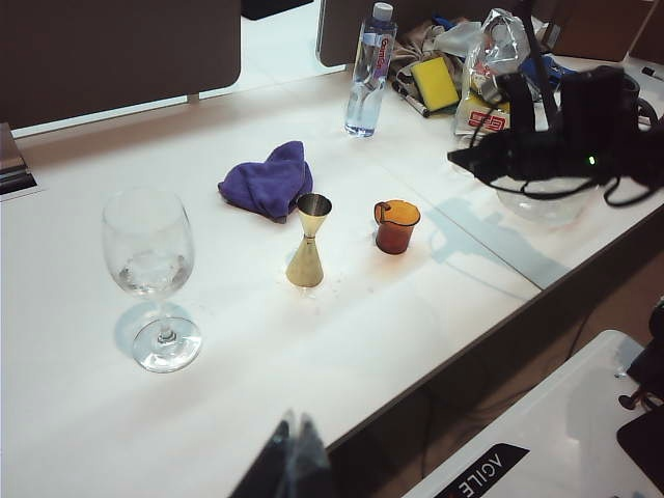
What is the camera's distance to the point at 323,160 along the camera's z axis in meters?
0.86

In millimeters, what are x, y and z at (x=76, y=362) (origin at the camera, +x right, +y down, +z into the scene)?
(-289, 123, 518)

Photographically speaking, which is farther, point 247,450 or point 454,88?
point 454,88

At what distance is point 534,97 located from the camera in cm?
113.9

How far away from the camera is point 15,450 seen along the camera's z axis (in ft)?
1.46

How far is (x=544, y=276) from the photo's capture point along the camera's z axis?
2.352 feet

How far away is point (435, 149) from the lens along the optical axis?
36.96 inches

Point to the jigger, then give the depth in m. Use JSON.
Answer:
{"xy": [309, 240], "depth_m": 0.608}

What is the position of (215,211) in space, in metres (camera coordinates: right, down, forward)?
(-0.193, -0.060, 0.725)

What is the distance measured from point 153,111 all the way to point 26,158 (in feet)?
0.78

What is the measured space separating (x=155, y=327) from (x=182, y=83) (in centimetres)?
52.8

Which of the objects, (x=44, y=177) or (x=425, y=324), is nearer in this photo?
(x=425, y=324)

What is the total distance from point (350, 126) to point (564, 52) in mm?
877

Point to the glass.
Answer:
(151, 274)

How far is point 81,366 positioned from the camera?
51.6 centimetres

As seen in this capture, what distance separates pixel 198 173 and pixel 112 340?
1.102 feet

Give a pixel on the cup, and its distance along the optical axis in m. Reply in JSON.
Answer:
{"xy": [397, 227], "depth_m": 0.672}

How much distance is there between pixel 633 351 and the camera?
64.5 cm

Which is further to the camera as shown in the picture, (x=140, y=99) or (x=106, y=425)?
(x=140, y=99)

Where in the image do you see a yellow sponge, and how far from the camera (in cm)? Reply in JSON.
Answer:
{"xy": [436, 83], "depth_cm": 102.1}

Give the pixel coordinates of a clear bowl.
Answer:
[540,208]

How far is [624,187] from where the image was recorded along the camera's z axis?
92.9 cm
